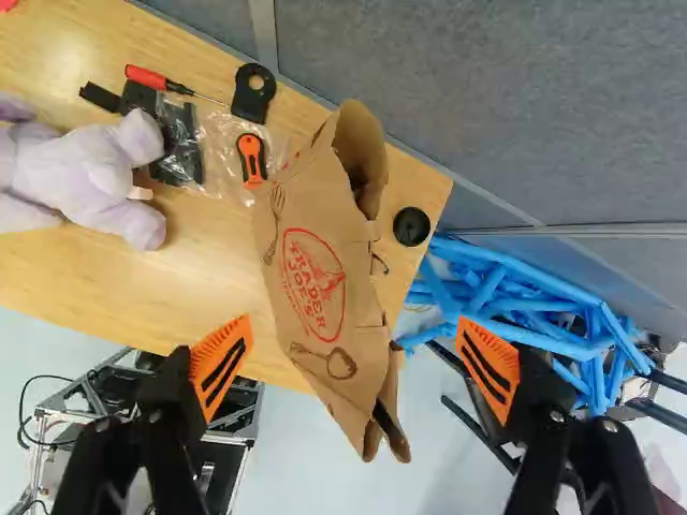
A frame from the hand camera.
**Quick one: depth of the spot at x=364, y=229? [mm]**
Depth: 270 millimeters.

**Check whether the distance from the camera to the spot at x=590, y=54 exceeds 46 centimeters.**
No.

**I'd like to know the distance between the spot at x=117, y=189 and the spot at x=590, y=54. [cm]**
Around 64.7 centimeters.

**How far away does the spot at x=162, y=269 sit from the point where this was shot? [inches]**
Looks like 19.8 inches.

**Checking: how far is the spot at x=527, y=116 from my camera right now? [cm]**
About 39.5 centimeters from the camera.

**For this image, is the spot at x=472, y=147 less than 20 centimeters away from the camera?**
No.

